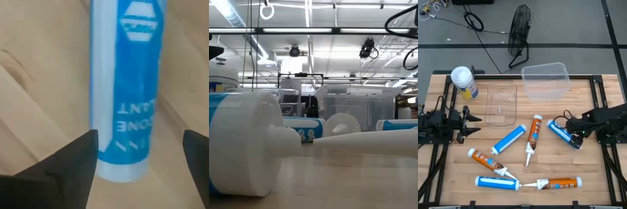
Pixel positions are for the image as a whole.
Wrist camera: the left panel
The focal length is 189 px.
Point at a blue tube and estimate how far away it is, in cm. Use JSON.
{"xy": [128, 87], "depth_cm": 11.7}
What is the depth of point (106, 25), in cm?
10.7
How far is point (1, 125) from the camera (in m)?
0.193
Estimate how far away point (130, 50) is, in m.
0.110
